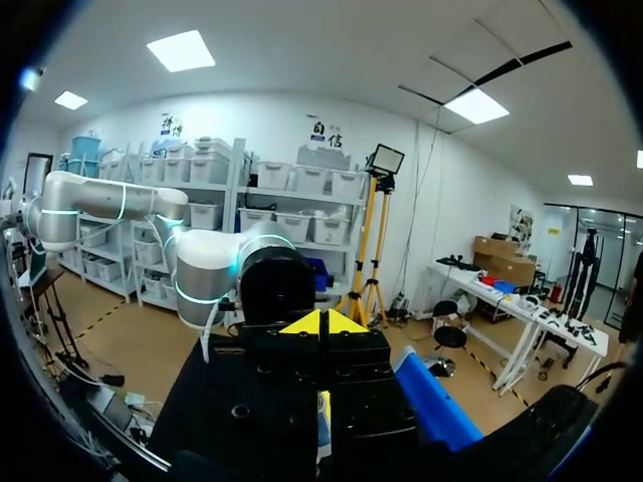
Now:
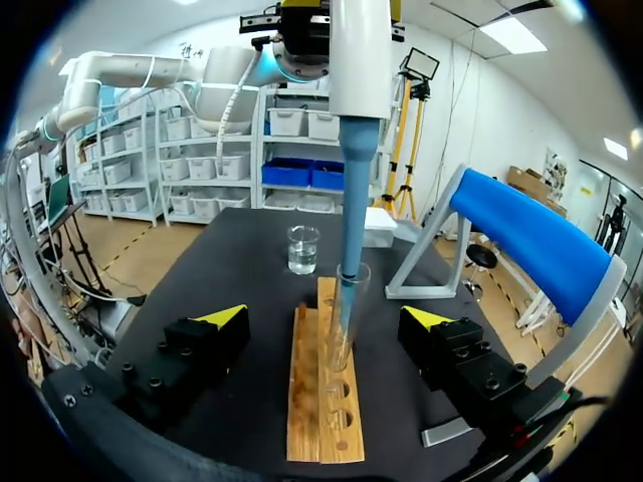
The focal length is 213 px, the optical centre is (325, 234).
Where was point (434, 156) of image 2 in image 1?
[399, 243]
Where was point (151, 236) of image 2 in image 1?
[124, 313]
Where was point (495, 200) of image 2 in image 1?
[424, 391]
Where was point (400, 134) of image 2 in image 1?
[365, 232]
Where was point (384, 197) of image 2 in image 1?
[350, 295]
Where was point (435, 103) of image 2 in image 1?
[400, 190]
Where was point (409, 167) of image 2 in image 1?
[375, 261]
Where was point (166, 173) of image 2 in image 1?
[140, 254]
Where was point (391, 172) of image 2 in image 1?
[357, 271]
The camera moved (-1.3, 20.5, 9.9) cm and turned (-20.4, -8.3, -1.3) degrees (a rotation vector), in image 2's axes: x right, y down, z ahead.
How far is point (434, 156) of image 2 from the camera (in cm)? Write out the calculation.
Same point in image 1: (399, 243)
Lens distortion: too large to triangulate
Estimated depth ~ 213.1 cm
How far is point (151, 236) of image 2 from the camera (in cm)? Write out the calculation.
Same point in image 1: (124, 313)
Lens distortion: too large to triangulate
Estimated depth ~ 176.1 cm
